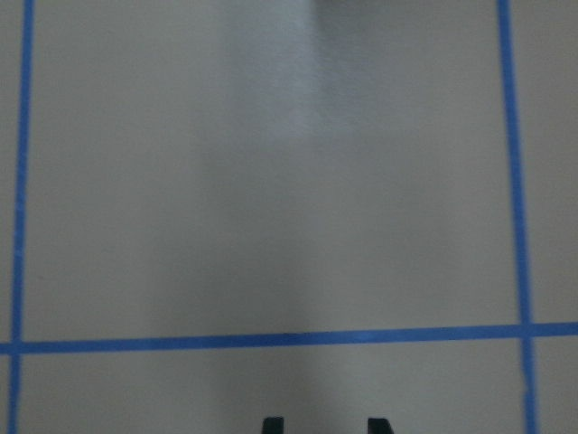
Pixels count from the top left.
Query: what is distance of the spot at (389, 298) to the camera
[metres] Just the number.
Result: 0.324
Query: Camera-to-spot at (291, 99) range (metres)? Just the number.
Result: 0.342
Query: Estimate how far from the lens the spot at (223, 275) is. [metres] Just the number.
Result: 0.334
Query: Estimate how far the spot at (180, 257) lies from the spot at (89, 80) in the physical scene. [metres] Just the number.
Result: 0.172
Query: Estimate depth: the spot at (113, 51). [metres] Just the number.
Result: 0.357
Query: The spot at (89, 80) is how far from the camera (metres)? Just the number.
Result: 0.356
Query: From this vantage point, how far off is the spot at (504, 203) (metres)? Just the number.
Result: 0.324
